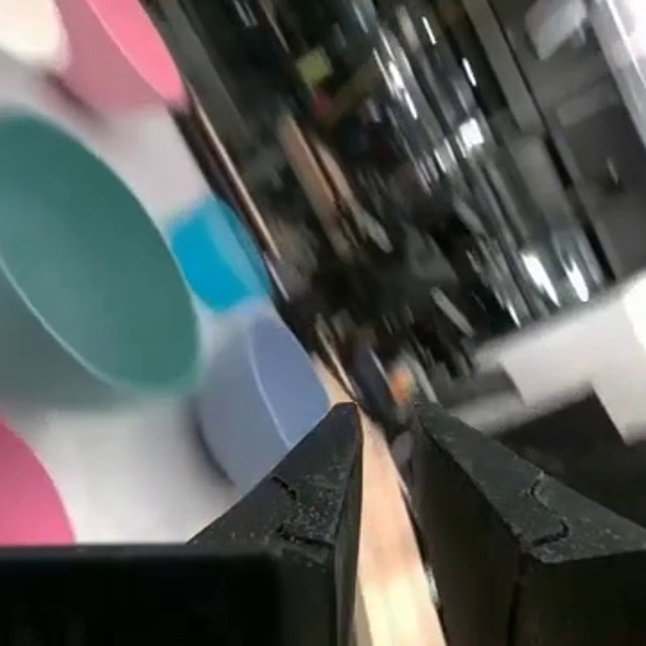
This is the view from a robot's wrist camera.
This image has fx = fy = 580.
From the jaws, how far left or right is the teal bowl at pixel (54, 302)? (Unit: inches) Roughly 6.7 in to the left.
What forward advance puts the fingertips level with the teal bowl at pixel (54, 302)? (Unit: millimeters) Roughly 219 mm.
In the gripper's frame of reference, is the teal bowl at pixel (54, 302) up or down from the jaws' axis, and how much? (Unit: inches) It's 1.7 in down in the gripper's frame.
